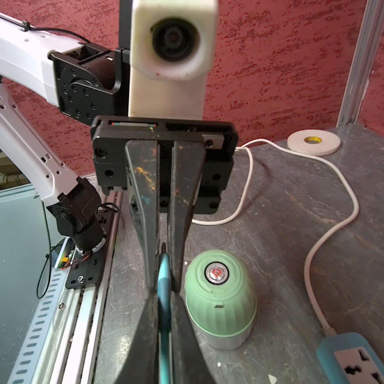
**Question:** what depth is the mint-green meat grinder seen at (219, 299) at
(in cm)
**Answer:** Depth: 24.3 centimetres.

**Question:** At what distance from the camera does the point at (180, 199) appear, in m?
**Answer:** Estimated at 0.117 metres.

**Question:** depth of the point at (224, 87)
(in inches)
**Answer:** About 24.8 inches.

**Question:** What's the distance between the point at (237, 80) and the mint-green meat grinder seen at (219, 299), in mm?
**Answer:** That's roughly 565 millimetres.

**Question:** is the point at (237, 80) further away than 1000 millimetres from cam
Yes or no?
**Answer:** No.

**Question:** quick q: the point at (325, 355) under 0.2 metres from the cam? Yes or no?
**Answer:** No.

